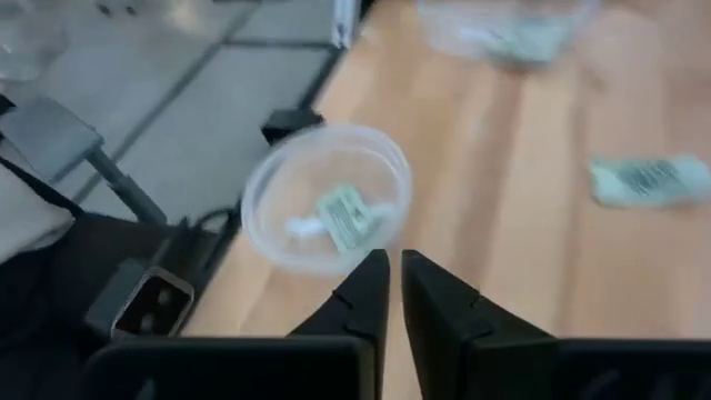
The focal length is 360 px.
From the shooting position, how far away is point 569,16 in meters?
0.30

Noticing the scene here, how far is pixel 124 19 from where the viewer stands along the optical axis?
247.6cm

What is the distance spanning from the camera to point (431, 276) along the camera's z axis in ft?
0.28

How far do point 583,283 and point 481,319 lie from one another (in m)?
0.16

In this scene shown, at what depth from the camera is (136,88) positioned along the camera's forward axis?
1921 mm

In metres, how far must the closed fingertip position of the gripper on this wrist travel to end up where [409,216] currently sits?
0.13

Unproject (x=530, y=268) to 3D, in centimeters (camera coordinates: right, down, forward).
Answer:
(9.7, 3.4, 20.2)

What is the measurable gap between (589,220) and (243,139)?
144.1 cm

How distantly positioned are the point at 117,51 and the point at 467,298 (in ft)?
9.18

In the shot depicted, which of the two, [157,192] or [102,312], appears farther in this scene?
[157,192]

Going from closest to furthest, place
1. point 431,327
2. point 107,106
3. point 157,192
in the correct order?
point 431,327, point 157,192, point 107,106

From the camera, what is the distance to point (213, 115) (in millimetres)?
1637

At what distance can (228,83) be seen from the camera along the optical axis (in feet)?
5.74

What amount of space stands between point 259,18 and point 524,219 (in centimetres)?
221.9

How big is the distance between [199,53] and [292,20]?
0.54 m

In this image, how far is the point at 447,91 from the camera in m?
0.30

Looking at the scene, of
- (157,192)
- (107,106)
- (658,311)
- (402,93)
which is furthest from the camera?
(107,106)

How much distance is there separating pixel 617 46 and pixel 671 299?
20.4 centimetres

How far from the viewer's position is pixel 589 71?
27.2 cm

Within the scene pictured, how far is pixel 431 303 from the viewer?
0.08 m

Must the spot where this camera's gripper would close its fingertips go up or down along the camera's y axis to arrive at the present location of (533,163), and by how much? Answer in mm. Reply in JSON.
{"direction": "up", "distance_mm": 47}

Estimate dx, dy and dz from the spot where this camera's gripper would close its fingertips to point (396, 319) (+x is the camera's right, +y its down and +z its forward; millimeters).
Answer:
(11, 45, 95)

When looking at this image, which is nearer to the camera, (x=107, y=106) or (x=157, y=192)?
(x=157, y=192)

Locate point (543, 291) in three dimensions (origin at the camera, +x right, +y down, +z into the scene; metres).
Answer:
(0.100, 0.045, 0.193)

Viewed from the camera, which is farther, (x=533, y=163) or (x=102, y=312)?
(x=533, y=163)

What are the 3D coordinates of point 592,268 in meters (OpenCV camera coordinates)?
(0.126, 0.033, 0.194)

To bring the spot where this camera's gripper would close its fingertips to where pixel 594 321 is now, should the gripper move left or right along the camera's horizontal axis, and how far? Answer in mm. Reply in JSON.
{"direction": "right", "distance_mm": 108}
